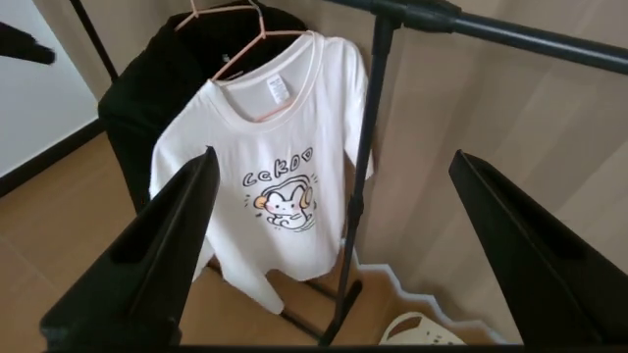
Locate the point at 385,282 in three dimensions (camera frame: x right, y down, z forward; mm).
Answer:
(312, 452, 1348)

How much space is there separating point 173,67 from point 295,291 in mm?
1047

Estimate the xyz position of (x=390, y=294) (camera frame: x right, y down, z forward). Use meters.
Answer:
(0.326, 0.492, 1.319)

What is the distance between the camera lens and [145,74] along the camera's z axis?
1.681 feet

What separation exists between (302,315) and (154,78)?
41.62 inches

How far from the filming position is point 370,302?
1.301 m

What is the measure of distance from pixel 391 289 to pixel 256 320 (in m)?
0.568

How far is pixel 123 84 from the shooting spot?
502mm

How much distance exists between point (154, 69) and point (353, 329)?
44.98 inches

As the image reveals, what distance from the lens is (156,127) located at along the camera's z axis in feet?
1.724

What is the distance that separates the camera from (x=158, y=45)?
0.518 meters

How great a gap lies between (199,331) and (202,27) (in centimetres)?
114.4

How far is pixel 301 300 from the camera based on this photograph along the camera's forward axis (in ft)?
4.259

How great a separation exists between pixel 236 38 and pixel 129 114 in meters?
0.234

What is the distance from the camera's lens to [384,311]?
1.277m

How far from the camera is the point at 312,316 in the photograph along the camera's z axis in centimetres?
126.1

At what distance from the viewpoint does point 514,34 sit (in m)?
0.321

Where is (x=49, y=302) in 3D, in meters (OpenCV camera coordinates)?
(-1.059, 0.507, 1.257)
